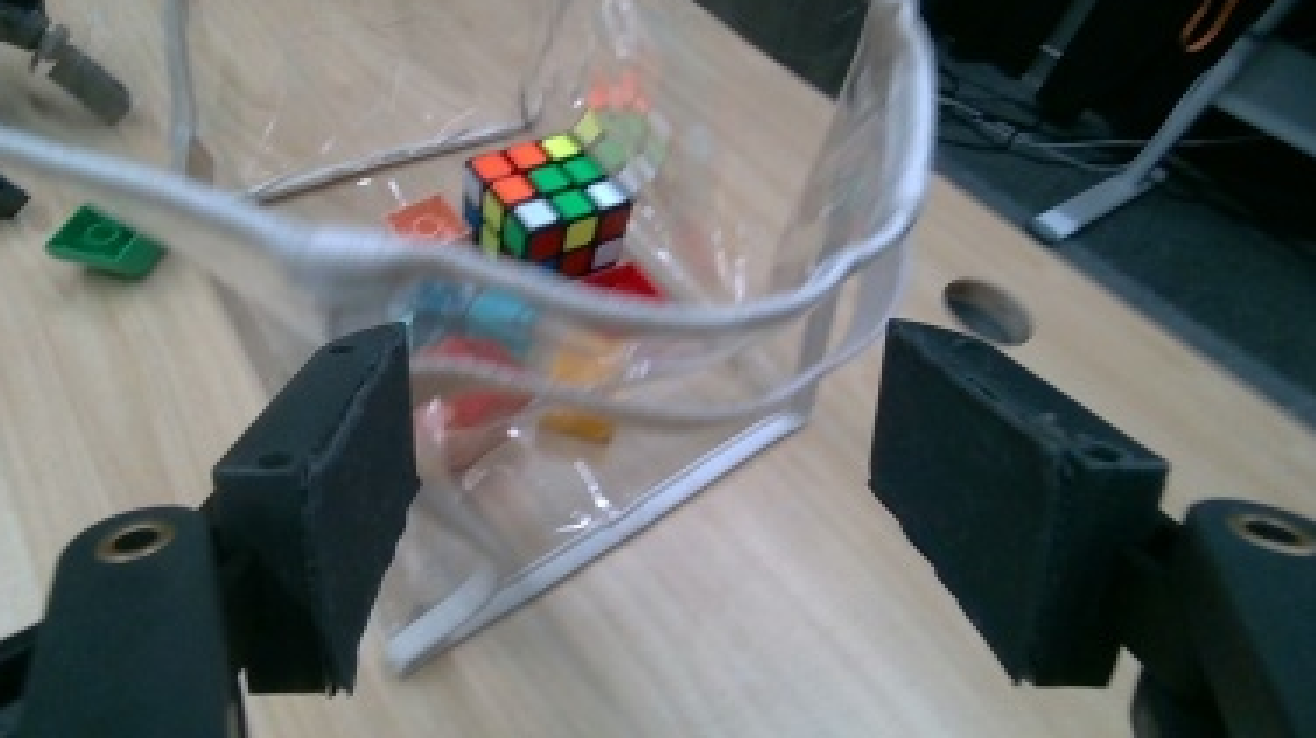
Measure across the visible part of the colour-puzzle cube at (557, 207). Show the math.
Actual size ≈ 7.1 cm
Edges: (474, 230), (626, 189)
Size in the image = √((626 - 474)² + (230 - 189)²) = 157 px
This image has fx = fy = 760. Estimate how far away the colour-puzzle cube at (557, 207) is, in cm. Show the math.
Distance from the camera = focal length × actual size / size in the image = 760 × 7.1 / 157 = 34.4 cm
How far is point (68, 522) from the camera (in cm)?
26.3
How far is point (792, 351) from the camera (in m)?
0.371
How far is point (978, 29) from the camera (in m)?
2.046
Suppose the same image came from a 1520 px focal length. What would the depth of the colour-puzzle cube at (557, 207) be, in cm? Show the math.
Distance from the camera = focal length × actual size / size in the image = 1520 × 7.1 / 157 = 68.7 cm
